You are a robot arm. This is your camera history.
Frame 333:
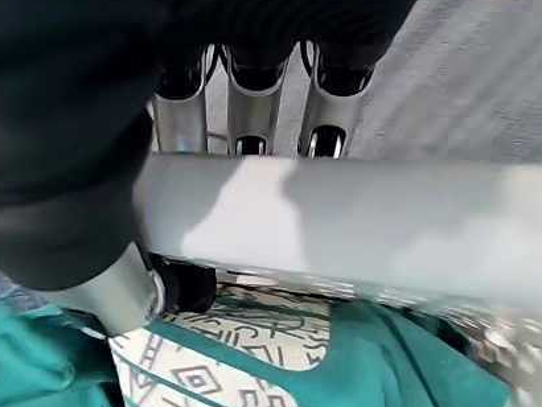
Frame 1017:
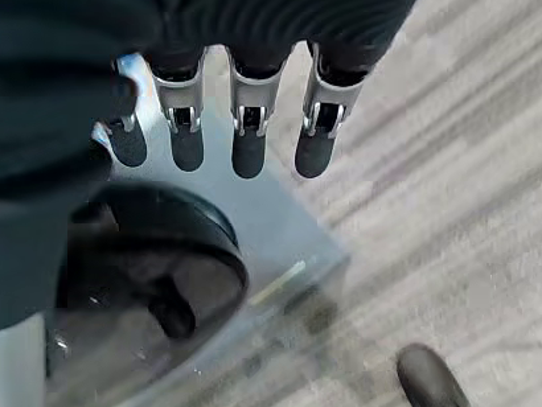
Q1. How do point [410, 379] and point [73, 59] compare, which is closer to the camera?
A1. In the comparison between point [410, 379] and point [73, 59], the closer to the camera is point [73, 59].

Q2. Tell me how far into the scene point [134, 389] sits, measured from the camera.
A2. The distance from the camera to point [134, 389] is 0.312 m.

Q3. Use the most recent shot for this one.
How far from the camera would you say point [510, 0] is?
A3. The distance between the lens and point [510, 0] is 0.674 m.

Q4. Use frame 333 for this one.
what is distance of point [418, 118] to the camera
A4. Point [418, 118] lies at roughly 0.581 m from the camera.

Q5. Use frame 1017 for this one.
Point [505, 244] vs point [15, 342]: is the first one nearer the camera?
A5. no

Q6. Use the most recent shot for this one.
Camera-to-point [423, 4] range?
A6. The distance between the lens and point [423, 4] is 0.705 m.

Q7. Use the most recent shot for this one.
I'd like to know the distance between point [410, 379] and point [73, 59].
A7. The direct distance between point [410, 379] and point [73, 59] works out to 0.636 m.

